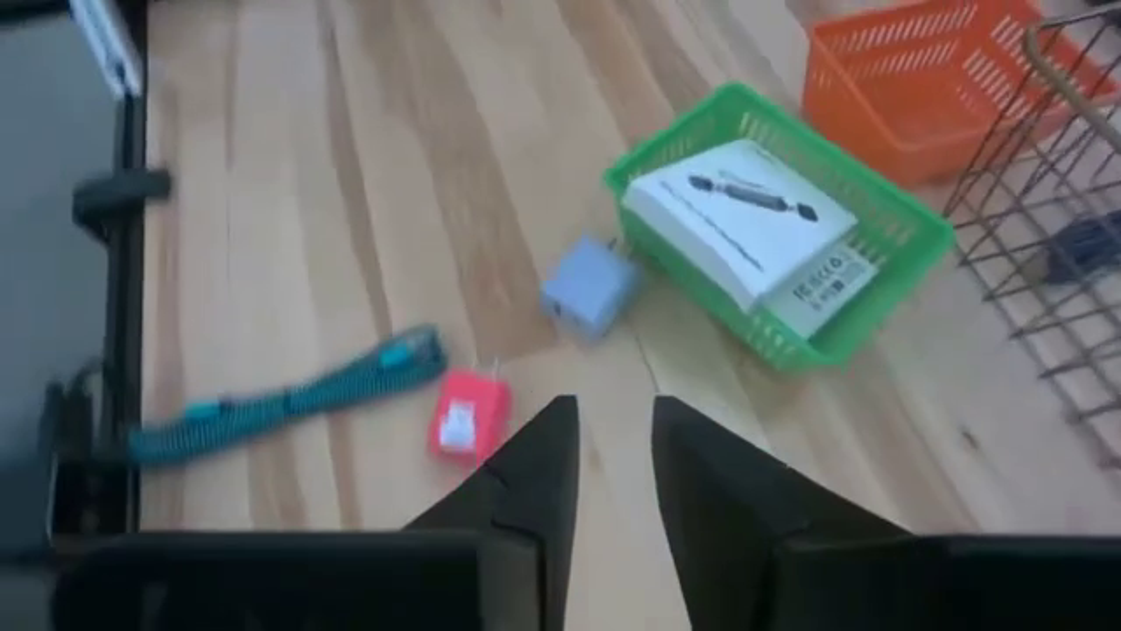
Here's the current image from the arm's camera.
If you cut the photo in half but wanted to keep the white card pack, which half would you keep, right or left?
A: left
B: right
B
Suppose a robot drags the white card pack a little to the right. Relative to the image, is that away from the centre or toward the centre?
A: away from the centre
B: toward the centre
A
